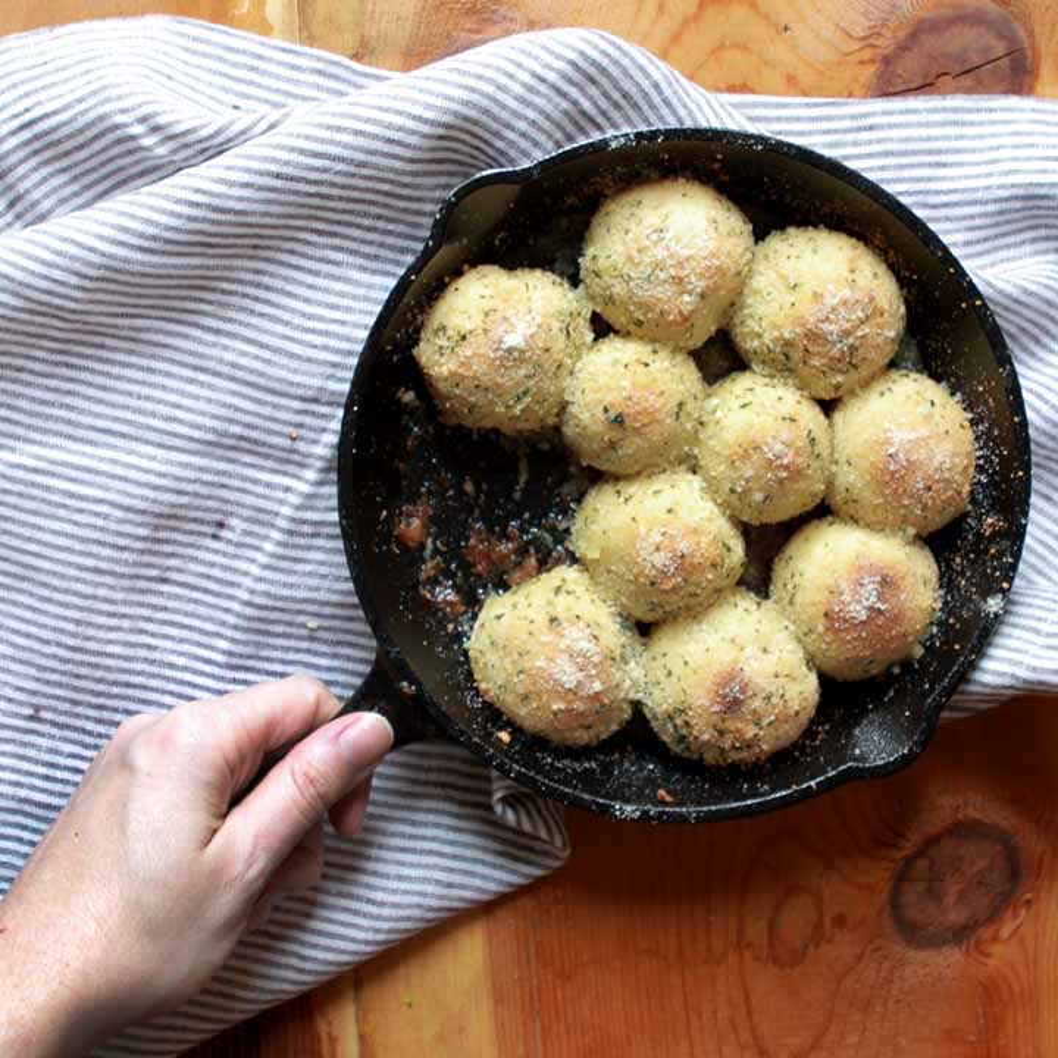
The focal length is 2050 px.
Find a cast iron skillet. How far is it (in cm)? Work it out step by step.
Position in the image: (544, 481)
Opposite edges: (350, 563), (1014, 387)
Size in pixels = sqrt((1014 - 350)^2 + (563 - 387)^2) = 687 px
True size: about 20.6 cm
Distance = focal length * true size / size in pixels = 2050 * 20.6 / 687 = 61.5 cm
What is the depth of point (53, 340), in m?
0.63
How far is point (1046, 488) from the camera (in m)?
0.63
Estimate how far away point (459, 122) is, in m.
0.61
